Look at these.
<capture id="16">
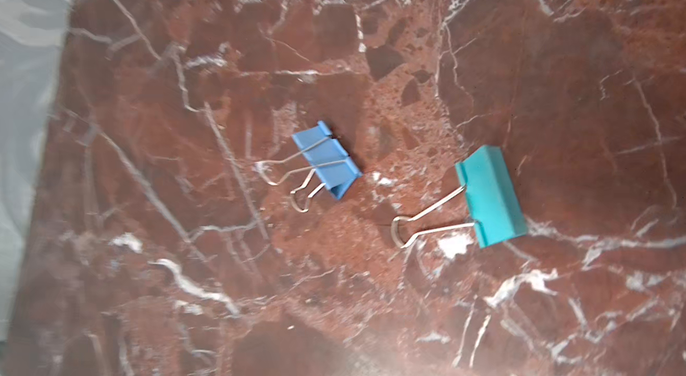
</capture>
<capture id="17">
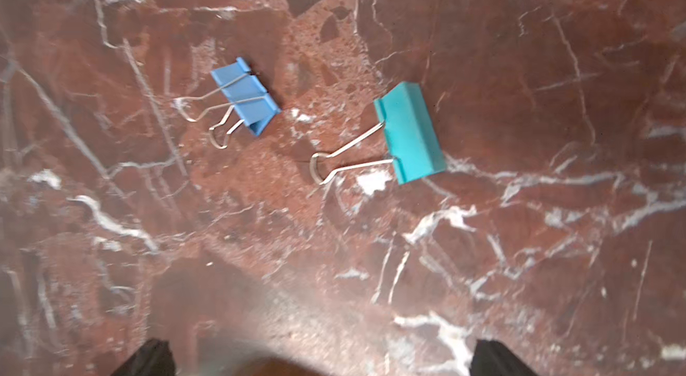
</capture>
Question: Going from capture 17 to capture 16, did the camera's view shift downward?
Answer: No

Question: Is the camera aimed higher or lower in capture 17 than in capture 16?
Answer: Lower

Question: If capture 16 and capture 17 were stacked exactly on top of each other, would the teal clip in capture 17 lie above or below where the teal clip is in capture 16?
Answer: Above

